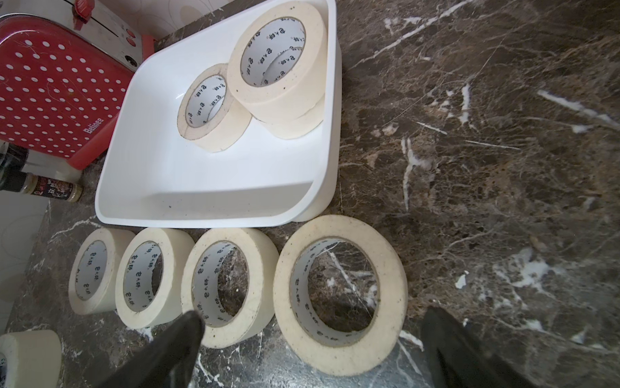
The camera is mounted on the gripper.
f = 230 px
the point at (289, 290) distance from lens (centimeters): 20.9
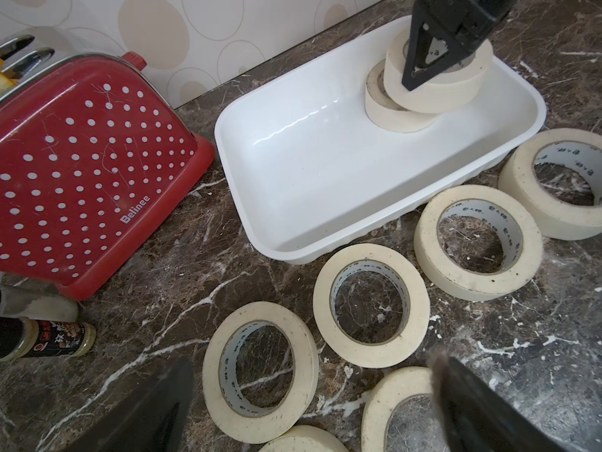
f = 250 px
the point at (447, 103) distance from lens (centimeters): 29.0
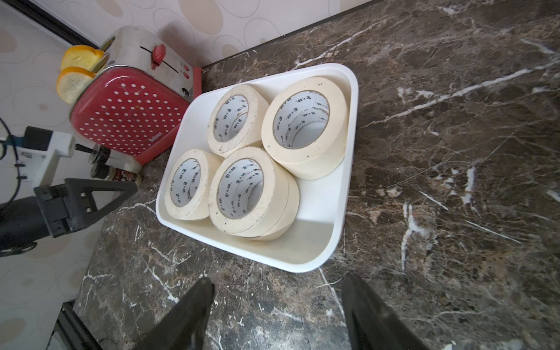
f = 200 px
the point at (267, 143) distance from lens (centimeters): 26.6
